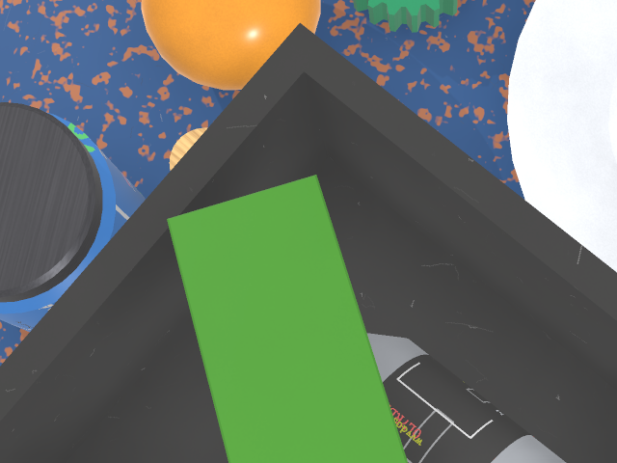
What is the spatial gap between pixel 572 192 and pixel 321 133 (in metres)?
0.10

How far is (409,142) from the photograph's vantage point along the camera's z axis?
17.68 inches

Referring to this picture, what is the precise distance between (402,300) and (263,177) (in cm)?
8.9

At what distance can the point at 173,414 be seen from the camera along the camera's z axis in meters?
0.56

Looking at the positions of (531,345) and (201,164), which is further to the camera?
(531,345)

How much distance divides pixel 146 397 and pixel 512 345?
151 millimetres

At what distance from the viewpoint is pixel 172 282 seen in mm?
501

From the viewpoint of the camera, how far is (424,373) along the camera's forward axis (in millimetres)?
471

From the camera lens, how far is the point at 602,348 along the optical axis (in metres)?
0.49

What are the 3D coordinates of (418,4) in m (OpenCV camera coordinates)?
(0.046, -0.094, 0.562)

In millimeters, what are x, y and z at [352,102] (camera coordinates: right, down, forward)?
(15, -43, 453)

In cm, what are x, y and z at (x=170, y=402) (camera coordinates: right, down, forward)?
(-5.7, 7.0, 55.7)

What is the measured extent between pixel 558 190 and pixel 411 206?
6.4cm

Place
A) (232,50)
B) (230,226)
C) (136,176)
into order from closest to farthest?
1. (230,226)
2. (232,50)
3. (136,176)

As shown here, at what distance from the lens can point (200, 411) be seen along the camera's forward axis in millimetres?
555

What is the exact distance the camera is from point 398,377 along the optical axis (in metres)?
0.47

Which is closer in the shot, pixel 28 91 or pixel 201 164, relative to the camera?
pixel 201 164

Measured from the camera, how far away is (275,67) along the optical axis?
1.503 feet

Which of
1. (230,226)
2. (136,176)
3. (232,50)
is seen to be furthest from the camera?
(136,176)

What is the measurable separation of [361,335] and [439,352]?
0.15 m

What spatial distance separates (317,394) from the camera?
0.40m

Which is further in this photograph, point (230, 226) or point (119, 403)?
point (119, 403)

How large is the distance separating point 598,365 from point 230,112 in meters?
0.18
